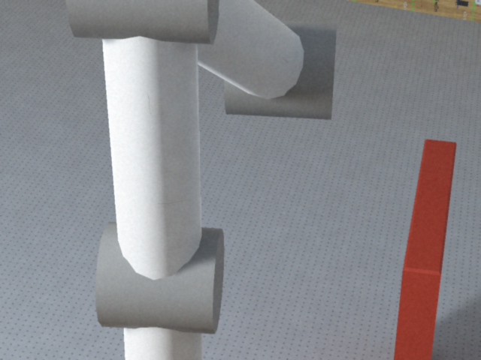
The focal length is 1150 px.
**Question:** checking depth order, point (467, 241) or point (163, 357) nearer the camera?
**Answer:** point (163, 357)

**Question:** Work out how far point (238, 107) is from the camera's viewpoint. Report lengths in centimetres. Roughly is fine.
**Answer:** 93

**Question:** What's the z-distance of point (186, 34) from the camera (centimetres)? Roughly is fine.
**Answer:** 71

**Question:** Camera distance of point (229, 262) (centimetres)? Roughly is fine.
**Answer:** 265

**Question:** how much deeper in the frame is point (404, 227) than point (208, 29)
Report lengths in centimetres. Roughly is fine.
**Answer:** 209

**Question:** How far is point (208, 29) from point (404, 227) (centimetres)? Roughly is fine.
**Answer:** 214

